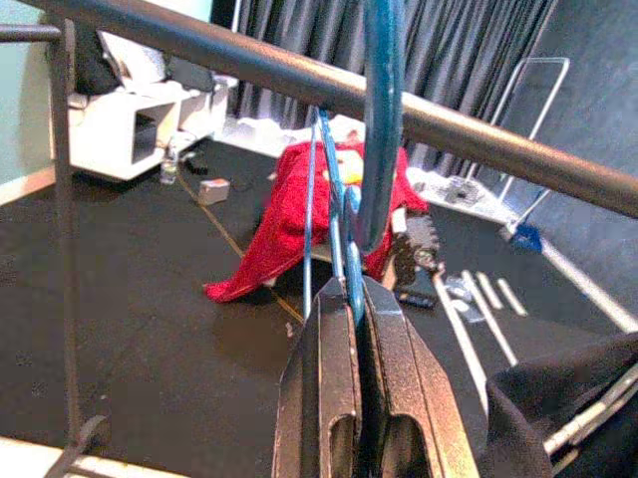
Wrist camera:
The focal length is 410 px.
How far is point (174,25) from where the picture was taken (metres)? 0.162
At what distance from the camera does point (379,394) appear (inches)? 2.7
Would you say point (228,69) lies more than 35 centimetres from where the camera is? no
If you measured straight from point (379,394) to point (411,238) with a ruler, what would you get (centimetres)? 112.6
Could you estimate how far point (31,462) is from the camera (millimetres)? 812
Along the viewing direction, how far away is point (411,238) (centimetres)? 116.5
